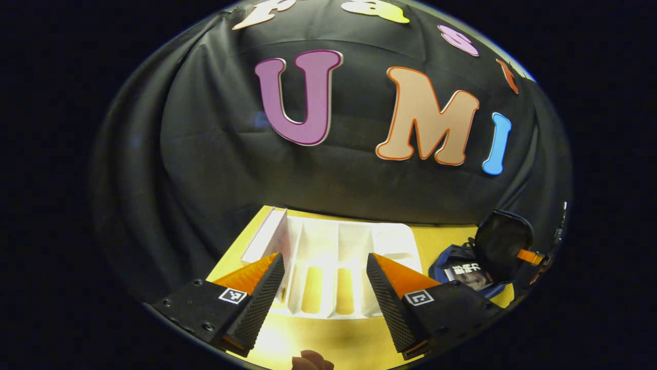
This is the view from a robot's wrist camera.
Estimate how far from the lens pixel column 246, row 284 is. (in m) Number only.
0.083

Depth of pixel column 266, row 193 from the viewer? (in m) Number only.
0.593

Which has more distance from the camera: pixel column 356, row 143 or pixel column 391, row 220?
pixel column 391, row 220

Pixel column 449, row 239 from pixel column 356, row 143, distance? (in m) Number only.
0.622

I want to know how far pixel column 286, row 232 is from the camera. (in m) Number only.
0.348

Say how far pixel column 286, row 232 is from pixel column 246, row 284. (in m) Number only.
0.271

